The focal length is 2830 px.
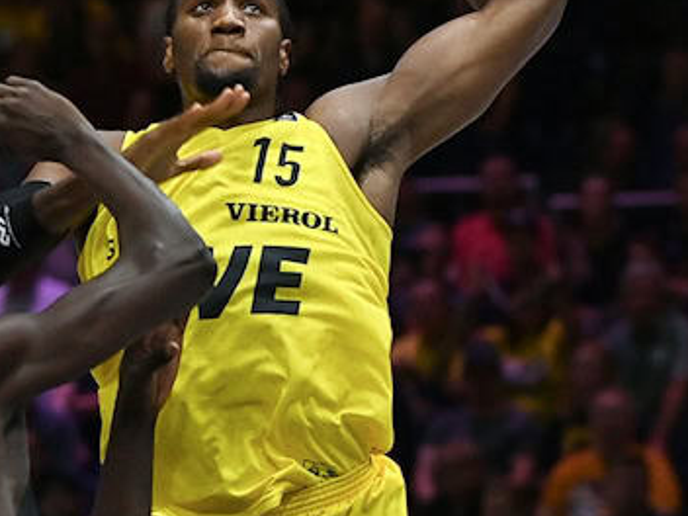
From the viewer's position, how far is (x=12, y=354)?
4976 millimetres

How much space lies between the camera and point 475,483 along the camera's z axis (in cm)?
1224

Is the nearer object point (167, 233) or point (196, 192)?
point (167, 233)

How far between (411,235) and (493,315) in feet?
2.49

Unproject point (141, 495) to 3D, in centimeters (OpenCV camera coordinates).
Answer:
(-39, 46, 551)

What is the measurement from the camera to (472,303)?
13.1 meters

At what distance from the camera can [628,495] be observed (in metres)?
11.8

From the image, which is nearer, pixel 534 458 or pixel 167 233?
pixel 167 233

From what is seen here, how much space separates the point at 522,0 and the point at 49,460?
6627 mm

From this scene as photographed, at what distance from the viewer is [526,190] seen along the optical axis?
13.6 m

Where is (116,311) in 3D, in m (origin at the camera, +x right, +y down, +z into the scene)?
(-0.40, 0.10, 5.03)

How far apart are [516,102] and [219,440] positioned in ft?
27.2

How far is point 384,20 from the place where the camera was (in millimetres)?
14362

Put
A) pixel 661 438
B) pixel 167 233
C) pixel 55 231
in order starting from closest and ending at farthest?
1. pixel 167 233
2. pixel 55 231
3. pixel 661 438

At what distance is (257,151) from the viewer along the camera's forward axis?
6.58 m

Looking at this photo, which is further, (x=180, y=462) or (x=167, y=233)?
(x=180, y=462)

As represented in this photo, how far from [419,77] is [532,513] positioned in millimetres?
5684

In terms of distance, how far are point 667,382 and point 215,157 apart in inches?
276

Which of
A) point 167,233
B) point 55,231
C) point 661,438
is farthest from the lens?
point 661,438

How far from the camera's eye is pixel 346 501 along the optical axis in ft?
21.2

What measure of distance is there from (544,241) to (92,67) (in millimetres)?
2883

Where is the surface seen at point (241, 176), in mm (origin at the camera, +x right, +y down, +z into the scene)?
(-237, -188, 6542)

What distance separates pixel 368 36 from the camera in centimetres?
1438
